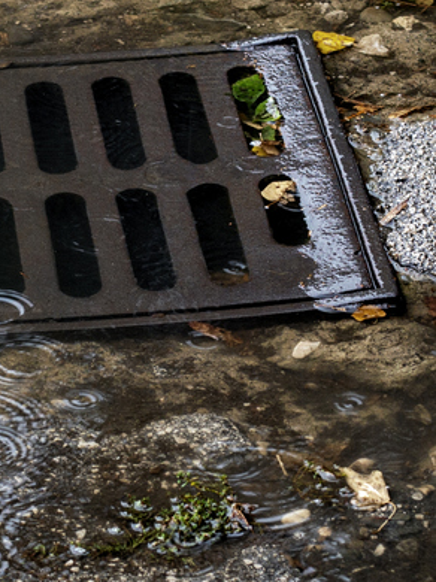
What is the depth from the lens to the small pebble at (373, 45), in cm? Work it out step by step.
Edge pixels: (357, 48), (388, 48)
True size across the line of sight ≈ 2.6 cm
Size in pixels = 388 - 357 = 31 px
Focal length ≈ 2570 px
Depth = focal length · true size / size in pixels = 2570 · 2.6 / 31 = 215.5 cm
